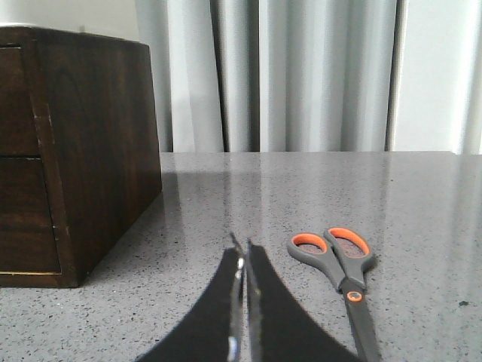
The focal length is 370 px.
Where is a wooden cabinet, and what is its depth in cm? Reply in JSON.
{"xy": [91, 151], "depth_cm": 33.1}
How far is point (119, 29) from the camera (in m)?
0.41
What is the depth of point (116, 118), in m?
0.38
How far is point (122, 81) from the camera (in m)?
0.40
